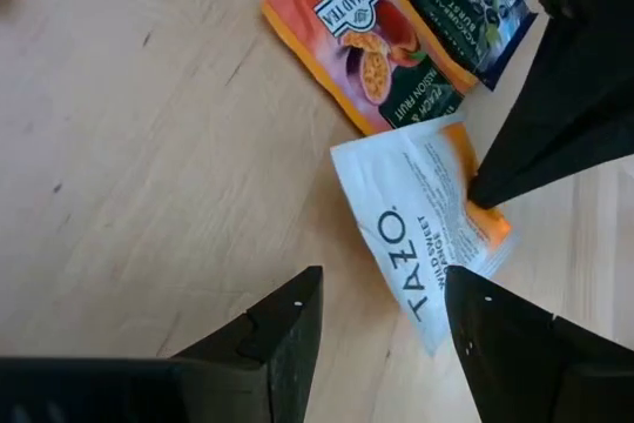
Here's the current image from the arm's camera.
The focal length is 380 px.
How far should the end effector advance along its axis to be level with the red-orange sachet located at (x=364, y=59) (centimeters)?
5.2 centimeters
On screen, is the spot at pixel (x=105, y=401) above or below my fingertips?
below
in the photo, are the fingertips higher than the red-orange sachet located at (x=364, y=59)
no
